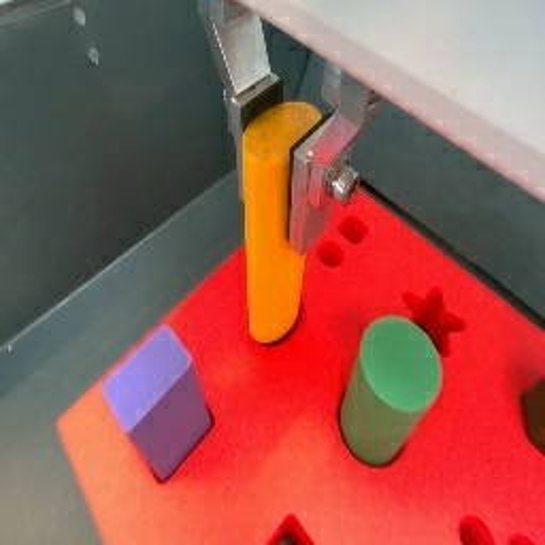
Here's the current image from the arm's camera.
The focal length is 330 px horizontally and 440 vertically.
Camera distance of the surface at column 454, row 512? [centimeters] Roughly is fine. Roughly 15 centimeters
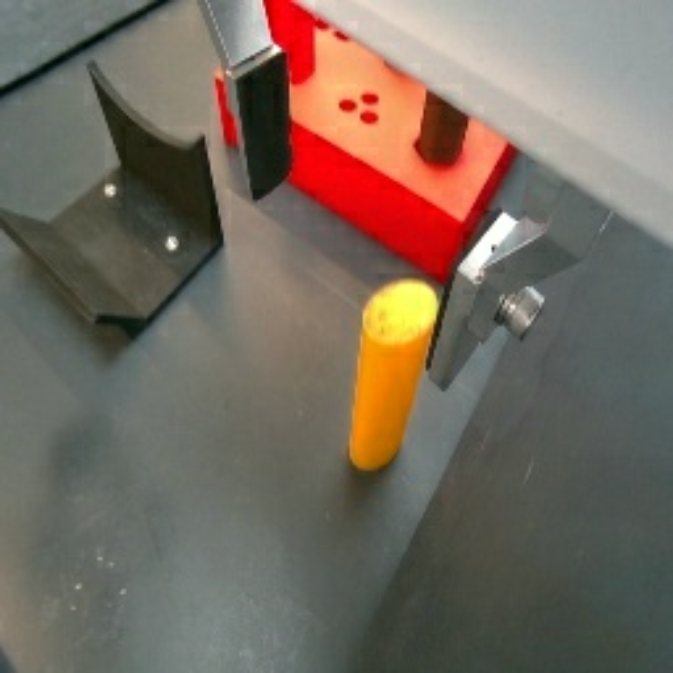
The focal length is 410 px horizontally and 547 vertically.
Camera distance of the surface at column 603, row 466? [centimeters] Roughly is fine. Roughly 18 centimeters
